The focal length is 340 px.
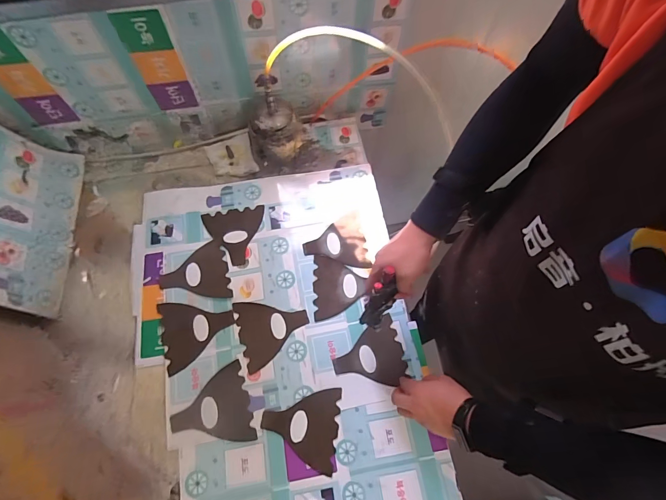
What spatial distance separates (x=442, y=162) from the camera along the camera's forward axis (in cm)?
131.6

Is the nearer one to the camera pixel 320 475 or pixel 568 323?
pixel 568 323

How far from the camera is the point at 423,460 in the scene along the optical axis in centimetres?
58.3

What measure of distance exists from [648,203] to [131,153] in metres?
0.89

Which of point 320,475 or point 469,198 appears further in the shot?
point 320,475

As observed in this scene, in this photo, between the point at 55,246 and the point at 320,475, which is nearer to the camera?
the point at 320,475

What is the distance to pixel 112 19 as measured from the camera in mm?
542

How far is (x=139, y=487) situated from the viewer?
0.50 m

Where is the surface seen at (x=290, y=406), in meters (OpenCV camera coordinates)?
(-0.077, 0.280, 0.604)

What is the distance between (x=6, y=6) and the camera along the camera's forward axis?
501mm

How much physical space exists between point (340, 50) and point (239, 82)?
21.8 cm

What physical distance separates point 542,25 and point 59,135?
1.06m

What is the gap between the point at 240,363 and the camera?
624mm

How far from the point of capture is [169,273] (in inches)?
26.71

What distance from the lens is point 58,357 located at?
0.61 meters

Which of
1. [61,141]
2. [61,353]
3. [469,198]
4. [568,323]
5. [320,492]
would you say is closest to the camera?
[568,323]

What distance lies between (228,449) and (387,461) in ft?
0.90

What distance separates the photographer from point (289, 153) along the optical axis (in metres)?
0.77

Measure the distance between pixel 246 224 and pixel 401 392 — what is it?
45.6 centimetres

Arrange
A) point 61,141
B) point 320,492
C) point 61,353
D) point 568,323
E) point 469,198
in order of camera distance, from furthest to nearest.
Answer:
point 61,141 → point 61,353 → point 320,492 → point 469,198 → point 568,323

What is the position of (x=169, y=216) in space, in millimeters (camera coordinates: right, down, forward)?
(-353, -72, 726)

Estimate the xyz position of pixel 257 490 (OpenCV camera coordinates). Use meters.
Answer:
(-0.125, 0.398, 0.556)

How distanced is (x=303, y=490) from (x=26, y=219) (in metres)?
0.71
